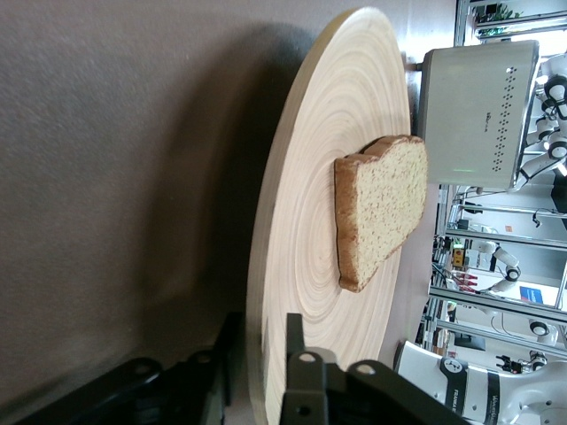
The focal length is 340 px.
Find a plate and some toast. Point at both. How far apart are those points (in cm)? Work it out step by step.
Plate: pixel (310, 177), depth ≈ 21.6 cm
Toast: pixel (381, 208), depth ≈ 29.5 cm
Difference in the image plane ≈ 6.9 cm
Depth difference = 29.5 − 21.6 = 7.9 cm
Distance = √(difference in the image plane² + depth difference²) = √(6.9² + 7.9²) = 10.5 cm
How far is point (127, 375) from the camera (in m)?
0.106
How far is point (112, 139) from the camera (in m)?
0.113
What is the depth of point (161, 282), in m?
0.140
